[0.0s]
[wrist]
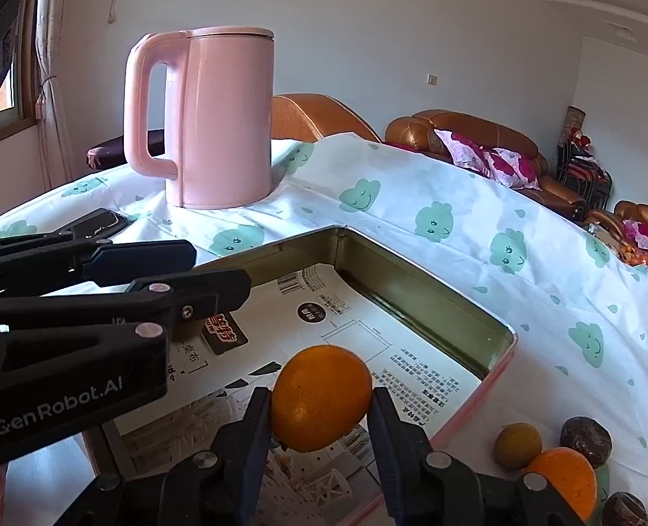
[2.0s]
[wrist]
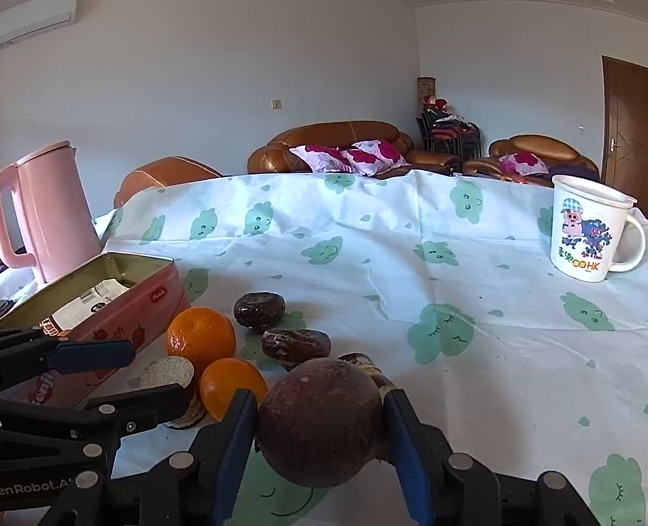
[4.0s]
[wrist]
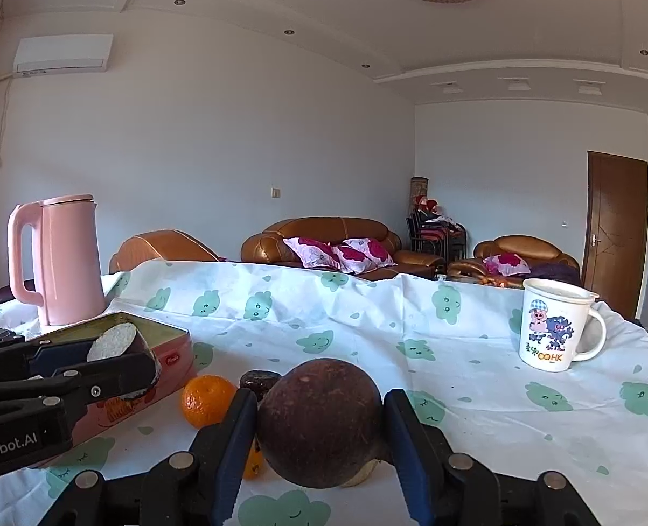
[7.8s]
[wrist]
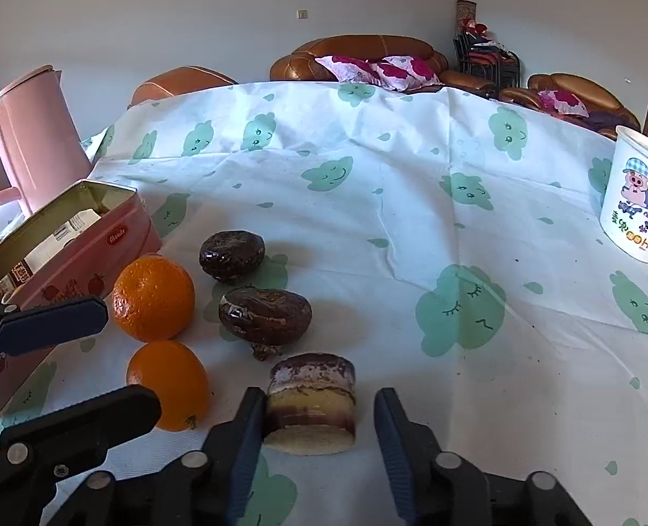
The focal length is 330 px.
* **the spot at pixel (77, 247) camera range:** 17 cm
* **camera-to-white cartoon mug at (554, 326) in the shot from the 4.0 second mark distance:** 31 cm
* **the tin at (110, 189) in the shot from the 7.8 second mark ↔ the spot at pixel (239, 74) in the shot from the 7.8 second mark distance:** 258 cm
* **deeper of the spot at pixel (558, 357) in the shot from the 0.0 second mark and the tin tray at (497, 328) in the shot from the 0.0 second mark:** the spot at pixel (558, 357) in the shot from the 0.0 second mark
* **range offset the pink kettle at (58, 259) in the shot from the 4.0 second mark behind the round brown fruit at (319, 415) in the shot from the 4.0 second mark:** 32 cm
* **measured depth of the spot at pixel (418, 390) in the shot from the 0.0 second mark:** 17 cm
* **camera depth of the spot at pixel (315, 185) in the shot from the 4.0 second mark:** 354 cm
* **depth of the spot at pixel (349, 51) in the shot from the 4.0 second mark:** 331 cm
